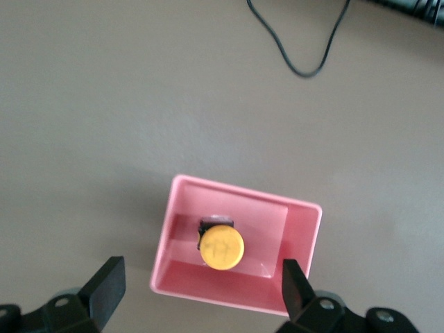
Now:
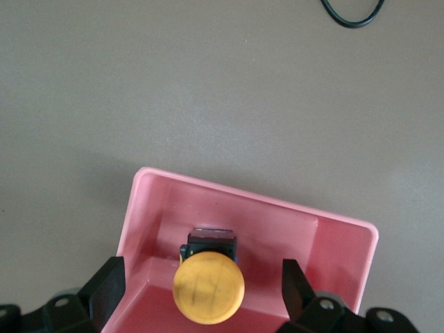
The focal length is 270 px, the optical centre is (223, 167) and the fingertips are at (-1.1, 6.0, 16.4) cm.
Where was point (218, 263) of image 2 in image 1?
[227, 231]
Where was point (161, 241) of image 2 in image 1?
[179, 228]
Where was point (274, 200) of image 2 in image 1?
[259, 193]
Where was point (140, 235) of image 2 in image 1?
[170, 223]
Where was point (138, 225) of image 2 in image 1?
[170, 215]
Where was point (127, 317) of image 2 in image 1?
[162, 278]
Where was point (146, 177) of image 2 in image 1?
[179, 181]
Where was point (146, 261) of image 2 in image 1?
[170, 242]
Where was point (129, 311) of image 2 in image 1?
[163, 274]
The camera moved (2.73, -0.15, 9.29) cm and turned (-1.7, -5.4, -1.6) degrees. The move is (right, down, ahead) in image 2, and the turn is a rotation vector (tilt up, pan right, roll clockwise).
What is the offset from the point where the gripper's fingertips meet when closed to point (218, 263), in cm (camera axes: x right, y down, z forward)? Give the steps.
Same point in image 1: (227, 231)
Lens distortion: small
With the camera's turn undone = (227, 231) rotated by (1.7, 5.4, 1.6) degrees = (251, 223)
Parallax in y = 223 - 263 = -40 px
Pixels from centre = 223 - 167 = 56 px
Depth = (focal length · move down - pixels from centre · move ahead) / parallax = (270 · (-0.15) - 56 · 9.29) / (-40) = (-40.5 - 520.24) / (-40) = -560.74 / (-40) = 14.0 cm
Right of the camera = (x - centre x) · depth / focal length = (218 - 223) · 14.0 / 270 = -0.3 cm
Down from the camera = (y - centre y) · depth / focal length = (263 - 167) · 14.0 / 270 = 5.0 cm
From the fingertips = (right, down, depth) - fingertips = (-0.3, 5.0, 14.0) - (-1.1, 6.0, 16.4) = (0.8, -1.0, -2.4) cm
If I closed now, would that point be between the fingertips? maybe
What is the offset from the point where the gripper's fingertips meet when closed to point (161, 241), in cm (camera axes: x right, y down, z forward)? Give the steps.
Same point in image 1: (179, 228)
Lens distortion: small
With the camera's turn undone = (179, 228) rotated by (1.7, 5.4, 1.6) degrees = (203, 218)
Parallax in x = 203 - 161 = 42 px
Pixels from centre = 203 - 223 = -20 px
Depth = (focal length · move right - pixels from centre · move ahead) / parallax = (270 · 2.73 - (-20) · 9.29) / 42 = (737.1 - (-185.8)) / 42 = 922.9 / 42 = 22.0 cm
Right of the camera = (x - centre x) · depth / focal length = (161 - 223) · 22.0 / 270 = -5.1 cm
Down from the camera = (y - centre y) · depth / focal length = (241 - 167) · 22.0 / 270 = 6.0 cm
From the fingertips = (right, down, depth) - fingertips = (-5.1, 6.0, 22.0) - (-1.1, 6.0, 16.4) = (-4.0, 0.0, 5.6) cm
If I closed now, would that point be between the fingertips? no
